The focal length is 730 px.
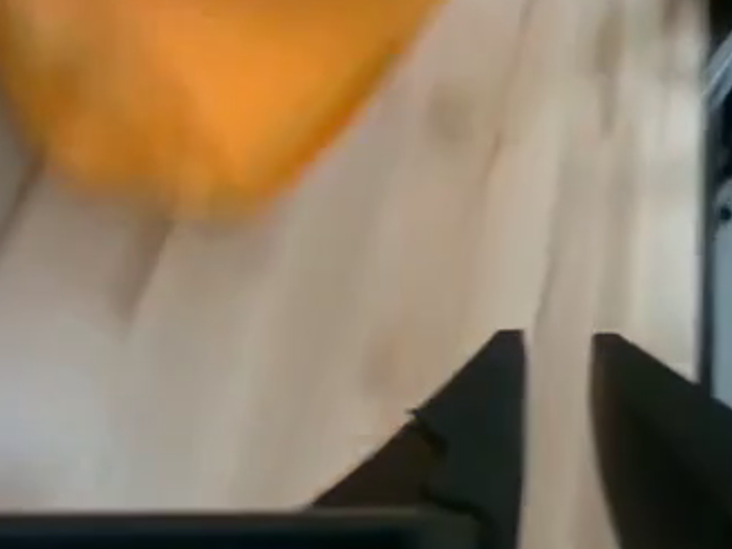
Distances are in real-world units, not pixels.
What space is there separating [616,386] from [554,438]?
281 millimetres

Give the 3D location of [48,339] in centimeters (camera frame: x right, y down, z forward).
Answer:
(-9.6, 2.0, 24.5)

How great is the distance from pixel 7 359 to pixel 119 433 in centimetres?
4.0

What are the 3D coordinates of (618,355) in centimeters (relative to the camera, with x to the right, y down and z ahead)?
(3.3, 1.1, 9.2)

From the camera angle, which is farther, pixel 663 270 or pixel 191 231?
pixel 663 270

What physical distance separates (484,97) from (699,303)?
0.203m

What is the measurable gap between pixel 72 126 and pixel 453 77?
7.42 inches

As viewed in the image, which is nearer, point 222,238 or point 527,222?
point 222,238

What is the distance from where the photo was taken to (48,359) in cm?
24.4

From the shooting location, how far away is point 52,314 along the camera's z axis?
0.247 meters

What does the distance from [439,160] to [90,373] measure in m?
0.182

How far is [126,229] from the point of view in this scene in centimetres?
26.5

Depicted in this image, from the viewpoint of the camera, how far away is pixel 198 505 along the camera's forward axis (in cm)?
25.6

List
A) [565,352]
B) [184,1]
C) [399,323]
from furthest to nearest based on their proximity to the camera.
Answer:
[565,352]
[399,323]
[184,1]

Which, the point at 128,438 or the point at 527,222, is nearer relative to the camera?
the point at 128,438

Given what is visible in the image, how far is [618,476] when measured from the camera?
0.086 m

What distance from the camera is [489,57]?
39.1cm

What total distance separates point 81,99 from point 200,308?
0.264 feet

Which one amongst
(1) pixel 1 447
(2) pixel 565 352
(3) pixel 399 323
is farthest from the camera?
(2) pixel 565 352

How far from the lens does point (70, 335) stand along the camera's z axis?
0.248m

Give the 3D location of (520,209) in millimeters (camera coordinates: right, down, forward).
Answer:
(82, -34, 376)

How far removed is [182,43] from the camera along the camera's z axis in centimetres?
27.0

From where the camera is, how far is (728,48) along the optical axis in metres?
0.523
